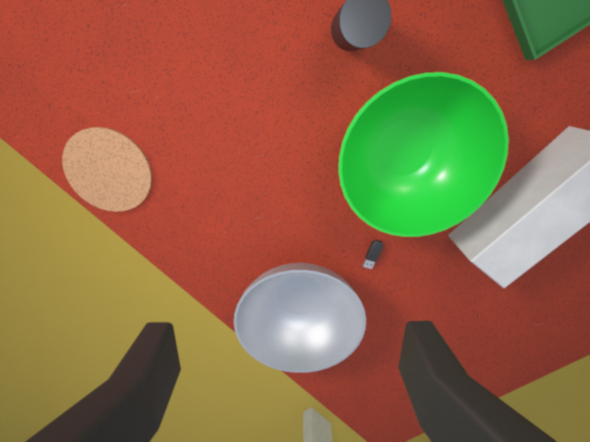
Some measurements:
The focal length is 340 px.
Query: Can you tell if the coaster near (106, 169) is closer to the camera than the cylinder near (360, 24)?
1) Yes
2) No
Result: 2
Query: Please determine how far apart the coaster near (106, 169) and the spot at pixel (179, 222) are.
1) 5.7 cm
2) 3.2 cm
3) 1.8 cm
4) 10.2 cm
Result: 4
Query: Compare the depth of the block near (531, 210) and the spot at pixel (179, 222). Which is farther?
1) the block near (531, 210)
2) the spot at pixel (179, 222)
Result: 2
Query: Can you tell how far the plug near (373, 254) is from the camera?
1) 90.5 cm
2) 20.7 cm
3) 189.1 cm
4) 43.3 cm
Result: 4
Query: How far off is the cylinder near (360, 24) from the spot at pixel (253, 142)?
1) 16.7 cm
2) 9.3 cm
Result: 1
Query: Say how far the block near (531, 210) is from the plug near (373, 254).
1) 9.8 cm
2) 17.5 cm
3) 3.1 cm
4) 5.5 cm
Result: 2
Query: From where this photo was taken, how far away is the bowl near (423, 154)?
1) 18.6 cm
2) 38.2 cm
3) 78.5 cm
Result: 2
